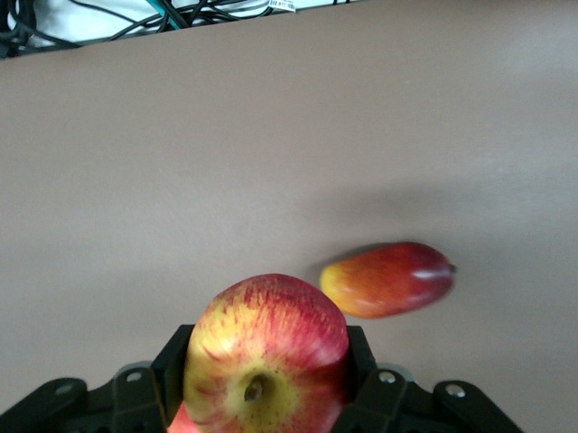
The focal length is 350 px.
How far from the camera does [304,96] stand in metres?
0.36

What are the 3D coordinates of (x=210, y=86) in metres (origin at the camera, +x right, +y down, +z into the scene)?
(-0.086, -0.143, 0.370)

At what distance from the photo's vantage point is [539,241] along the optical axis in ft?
1.15

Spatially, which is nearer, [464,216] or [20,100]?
[464,216]

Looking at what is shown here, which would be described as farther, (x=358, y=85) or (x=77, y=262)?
(x=77, y=262)

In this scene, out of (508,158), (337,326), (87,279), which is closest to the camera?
(337,326)

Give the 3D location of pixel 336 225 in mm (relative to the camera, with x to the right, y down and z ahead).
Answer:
(46, 6, 364)

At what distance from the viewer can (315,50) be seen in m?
0.36

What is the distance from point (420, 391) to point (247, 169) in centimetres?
29.2

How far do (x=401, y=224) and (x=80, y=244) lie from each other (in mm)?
347

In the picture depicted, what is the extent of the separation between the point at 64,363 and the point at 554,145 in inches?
22.39

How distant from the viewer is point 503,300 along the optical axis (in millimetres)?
353

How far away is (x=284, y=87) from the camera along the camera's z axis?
36.5cm

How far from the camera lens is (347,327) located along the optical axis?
153mm

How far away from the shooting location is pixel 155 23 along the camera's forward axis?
381mm

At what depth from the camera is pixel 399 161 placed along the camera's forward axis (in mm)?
358

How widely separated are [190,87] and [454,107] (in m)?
0.28
